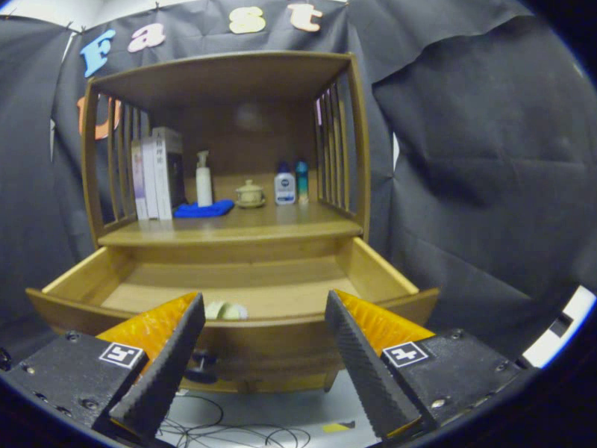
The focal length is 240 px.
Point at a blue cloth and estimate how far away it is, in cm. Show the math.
Position in the image: (190, 210)
Opposite edges: (174, 213), (233, 206)
Size in pixels = √((233 − 174)² + (213 − 206)²) = 59 px
Physical size ≈ 16.6 cm
Distance = focal length × physical size ÷ size in pixels = 240 × 16.6 ÷ 59 = 67.5 cm
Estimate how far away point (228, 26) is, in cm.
94.5
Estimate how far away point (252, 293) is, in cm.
41.6
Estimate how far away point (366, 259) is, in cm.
36.6
